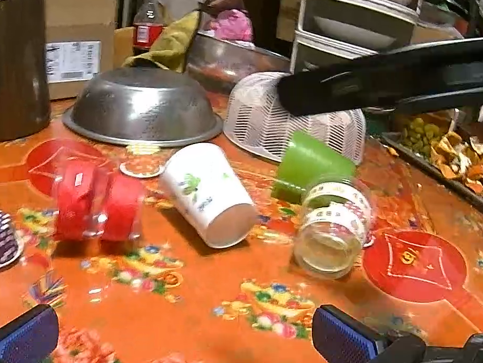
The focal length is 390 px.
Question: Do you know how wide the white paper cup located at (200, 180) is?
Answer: 59 millimetres.

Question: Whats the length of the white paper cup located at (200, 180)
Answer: 101 millimetres.

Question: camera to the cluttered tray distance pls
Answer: 678 millimetres.

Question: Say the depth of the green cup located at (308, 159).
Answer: 417 millimetres.

